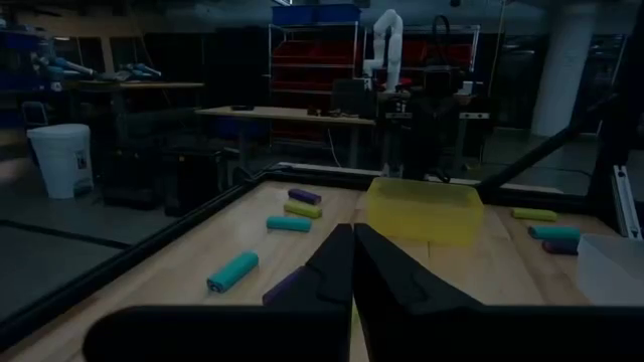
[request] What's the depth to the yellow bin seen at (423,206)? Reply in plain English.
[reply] 52 cm, roughly.
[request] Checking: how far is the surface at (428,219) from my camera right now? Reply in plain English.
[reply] The depth is 53 cm.
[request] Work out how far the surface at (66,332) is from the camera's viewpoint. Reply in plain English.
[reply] The surface at (66,332) sits about 33 cm away.
